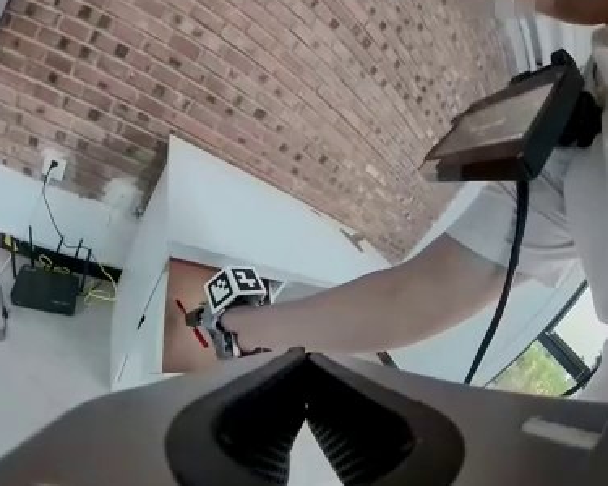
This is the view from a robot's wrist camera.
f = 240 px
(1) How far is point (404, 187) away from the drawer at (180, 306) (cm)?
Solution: I get 148.4 centimeters.
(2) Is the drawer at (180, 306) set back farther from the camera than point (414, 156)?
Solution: no
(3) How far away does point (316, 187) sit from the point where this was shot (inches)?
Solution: It's roughly 48.6 inches from the lens.
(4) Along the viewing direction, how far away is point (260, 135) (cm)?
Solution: That's 94.8 centimeters.
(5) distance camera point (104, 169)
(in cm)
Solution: The camera is 75.9 centimeters from point (104, 169).
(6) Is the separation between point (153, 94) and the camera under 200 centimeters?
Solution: yes
